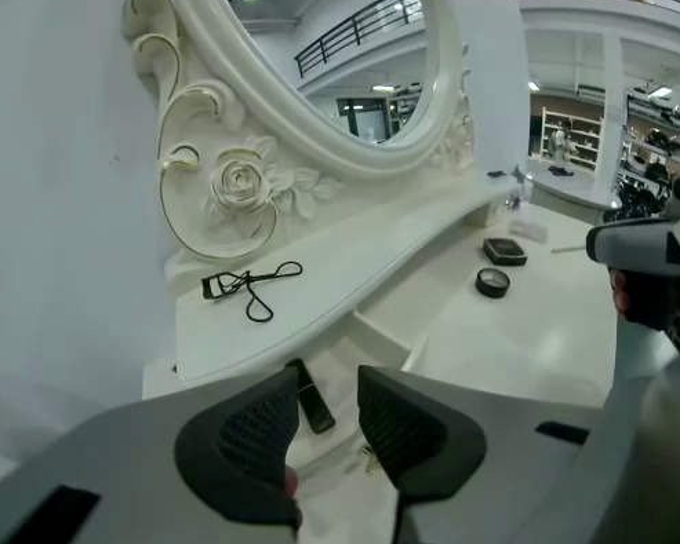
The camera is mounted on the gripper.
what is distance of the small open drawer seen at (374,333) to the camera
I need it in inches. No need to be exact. 7 inches
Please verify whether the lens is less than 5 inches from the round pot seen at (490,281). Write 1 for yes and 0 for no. 0
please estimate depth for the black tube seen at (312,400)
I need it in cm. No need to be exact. 18 centimeters
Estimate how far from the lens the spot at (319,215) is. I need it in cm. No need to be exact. 29 centimeters
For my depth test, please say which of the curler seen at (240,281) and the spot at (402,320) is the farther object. the spot at (402,320)
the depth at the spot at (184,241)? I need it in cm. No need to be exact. 18 centimeters
